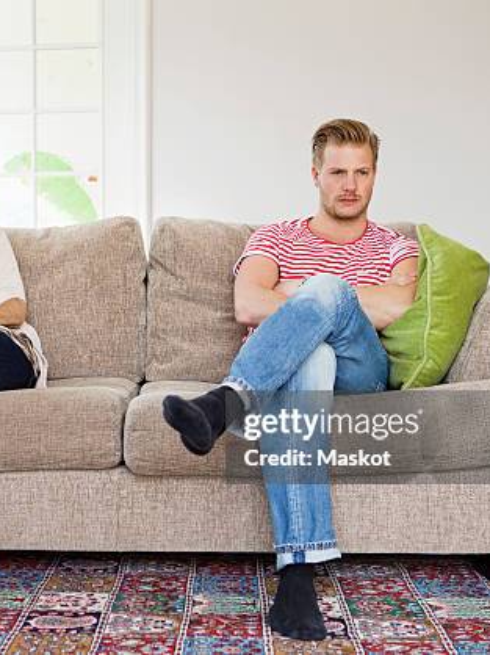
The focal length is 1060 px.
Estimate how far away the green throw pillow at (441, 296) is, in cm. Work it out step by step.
Edge pixels: (455, 240), (408, 389)
Actual size ~ 36.6 cm
Size in the image = sqrt((455 - 408)**2 + (389 - 240)**2) = 156 px
Distance = focal length * actual size / size in the image = 1060 * 36.6 / 156 = 248.7 cm
